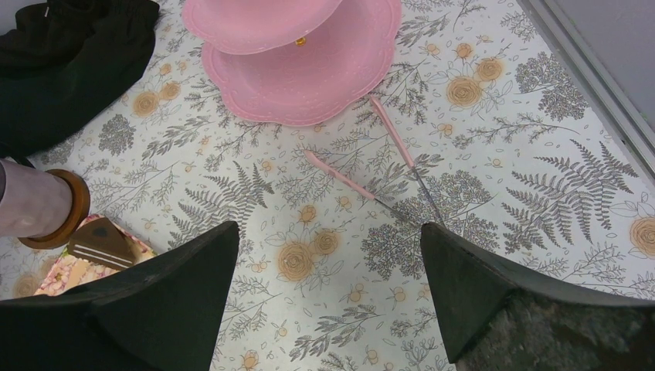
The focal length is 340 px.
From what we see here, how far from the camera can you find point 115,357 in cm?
6.7

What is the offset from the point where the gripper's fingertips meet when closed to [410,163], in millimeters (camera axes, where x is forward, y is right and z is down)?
(220, 89, -47)

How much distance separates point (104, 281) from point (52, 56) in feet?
1.839

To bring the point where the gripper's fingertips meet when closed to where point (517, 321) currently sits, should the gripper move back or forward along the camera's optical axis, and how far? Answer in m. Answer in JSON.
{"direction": "back", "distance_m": 0.077}

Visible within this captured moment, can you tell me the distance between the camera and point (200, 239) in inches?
4.65

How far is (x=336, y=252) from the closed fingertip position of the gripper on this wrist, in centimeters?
23.4

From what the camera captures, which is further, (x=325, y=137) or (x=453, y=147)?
(x=325, y=137)

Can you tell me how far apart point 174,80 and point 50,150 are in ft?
0.688

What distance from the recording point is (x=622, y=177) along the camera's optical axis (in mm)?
343

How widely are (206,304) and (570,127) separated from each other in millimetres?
409

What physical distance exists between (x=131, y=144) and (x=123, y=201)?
0.265 ft

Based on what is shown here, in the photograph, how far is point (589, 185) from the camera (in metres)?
0.346

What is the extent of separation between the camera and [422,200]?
0.373 meters

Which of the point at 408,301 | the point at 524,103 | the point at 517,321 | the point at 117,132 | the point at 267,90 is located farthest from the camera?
the point at 117,132

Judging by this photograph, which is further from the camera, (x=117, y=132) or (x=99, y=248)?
(x=117, y=132)

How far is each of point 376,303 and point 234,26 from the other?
0.324 m

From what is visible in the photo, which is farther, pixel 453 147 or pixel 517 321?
pixel 453 147

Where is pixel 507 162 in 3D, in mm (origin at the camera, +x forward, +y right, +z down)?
(367, 195, -29)

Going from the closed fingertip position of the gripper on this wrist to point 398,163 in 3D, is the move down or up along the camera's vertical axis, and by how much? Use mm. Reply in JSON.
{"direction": "up", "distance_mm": 48}

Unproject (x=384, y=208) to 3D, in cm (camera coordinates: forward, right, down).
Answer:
(37.9, 6.1, 2.1)

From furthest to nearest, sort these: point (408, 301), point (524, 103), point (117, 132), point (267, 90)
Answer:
1. point (117, 132)
2. point (267, 90)
3. point (524, 103)
4. point (408, 301)

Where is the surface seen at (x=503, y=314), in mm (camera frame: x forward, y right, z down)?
(78, 41, 30)

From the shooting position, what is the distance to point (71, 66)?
447 mm

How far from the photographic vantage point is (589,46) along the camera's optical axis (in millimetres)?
391

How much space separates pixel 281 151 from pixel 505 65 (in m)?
0.287

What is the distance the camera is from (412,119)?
39.7 cm

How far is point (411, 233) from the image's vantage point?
0.367 metres
